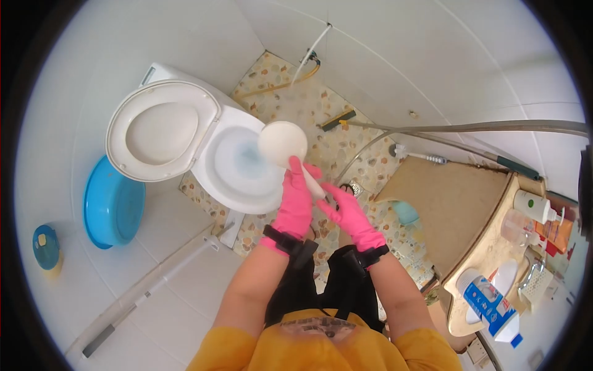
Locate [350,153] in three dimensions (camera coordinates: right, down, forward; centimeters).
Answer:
(25.2, -22.9, 102.7)

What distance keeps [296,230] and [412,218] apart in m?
0.733

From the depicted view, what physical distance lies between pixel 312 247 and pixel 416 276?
48.59 inches

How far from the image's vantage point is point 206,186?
718 mm

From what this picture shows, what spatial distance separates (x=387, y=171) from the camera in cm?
103.4

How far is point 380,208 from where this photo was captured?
1.079 meters

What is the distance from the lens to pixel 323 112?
39.02 inches

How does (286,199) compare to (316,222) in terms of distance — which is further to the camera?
(316,222)

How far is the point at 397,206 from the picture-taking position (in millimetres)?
889

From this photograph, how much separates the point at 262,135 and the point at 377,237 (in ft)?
1.033

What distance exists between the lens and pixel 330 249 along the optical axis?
3.906ft

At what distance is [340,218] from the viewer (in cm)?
41.6

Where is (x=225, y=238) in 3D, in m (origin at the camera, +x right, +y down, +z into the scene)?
(-0.530, 0.299, 1.169)

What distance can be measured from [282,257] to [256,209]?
0.391m

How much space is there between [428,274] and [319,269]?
0.851m

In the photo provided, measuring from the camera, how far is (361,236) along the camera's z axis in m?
0.385

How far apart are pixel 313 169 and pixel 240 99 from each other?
889mm

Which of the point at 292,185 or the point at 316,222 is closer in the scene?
the point at 292,185

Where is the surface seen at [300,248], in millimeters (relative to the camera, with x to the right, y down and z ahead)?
(-9, 108, 371)

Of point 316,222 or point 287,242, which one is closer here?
point 287,242

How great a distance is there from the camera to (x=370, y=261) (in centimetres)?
38.4
